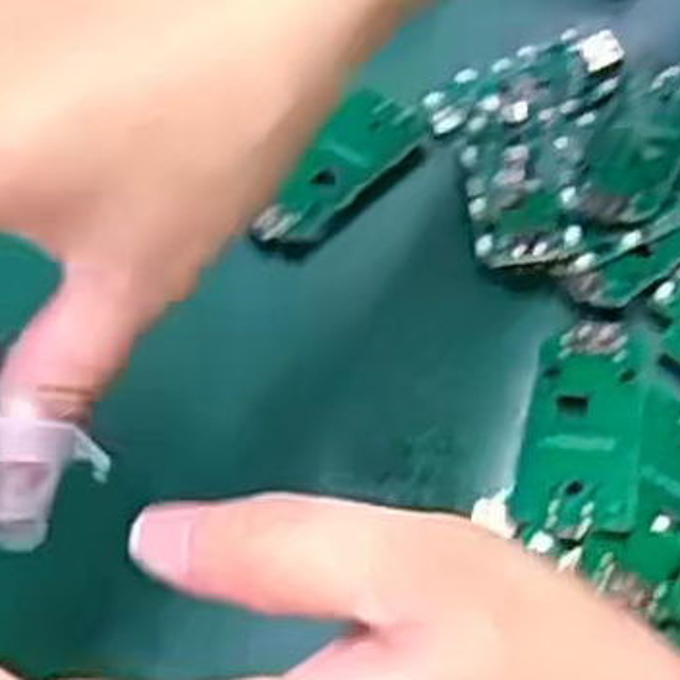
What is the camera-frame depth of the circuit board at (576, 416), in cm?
34.5
